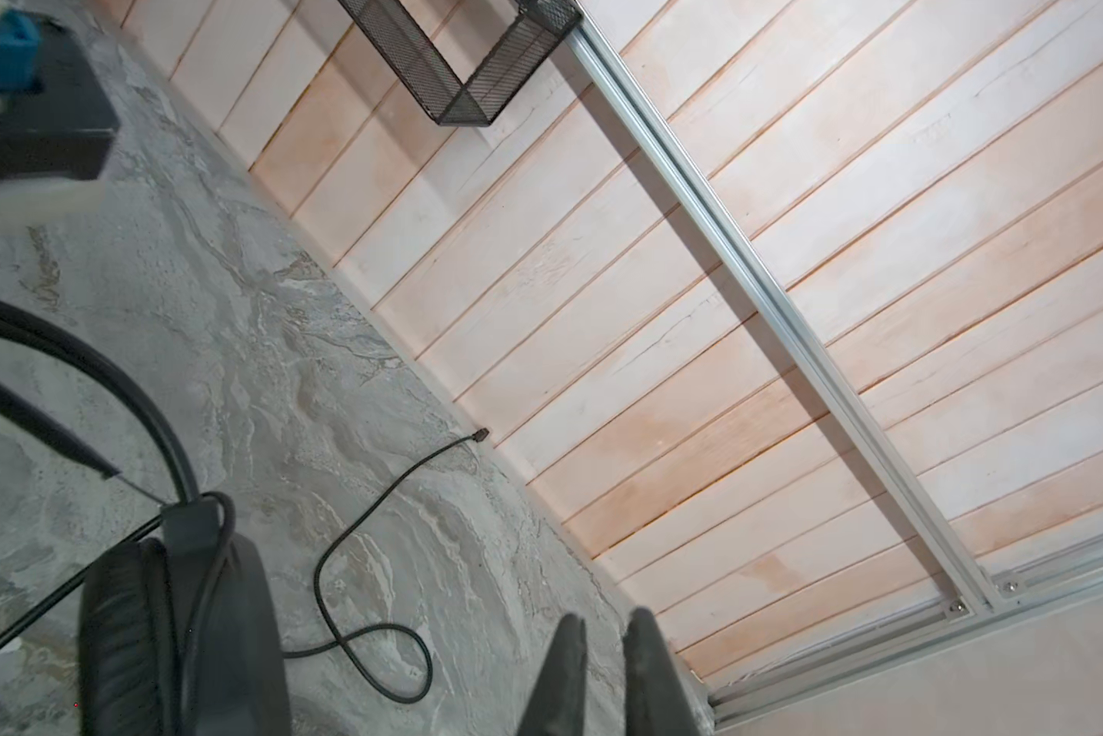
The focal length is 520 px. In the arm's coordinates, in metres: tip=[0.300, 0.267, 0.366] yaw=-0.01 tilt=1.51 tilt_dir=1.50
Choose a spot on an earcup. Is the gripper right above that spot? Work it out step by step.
Earcup: at (125, 630)
Going straight down, the gripper lands at: (584, 647)
Error right in the picture ≈ -0.057 m
Error up in the picture ≈ 0.035 m
Picture right, in the arm's axes = (cos(yaw), sin(yaw)) = (cos(-0.01), sin(-0.01)) = (1.000, -0.010)
Picture up, in the arm's axes = (-sin(yaw), cos(yaw)) = (0.010, 1.000)
Move = error right × picture right + error up × picture up = -0.057 × (1.000, -0.010) + 0.035 × (0.010, 1.000) = (-0.057, 0.036) m
Target = tip + move = (0.300, 0.267) + (-0.057, 0.036) = (0.243, 0.303) m
Distance to move = √((-0.057)² + 0.036²) = 0.067 m
Lined up (within 0.02 m)? 0.067 ≥ 0.02, so no
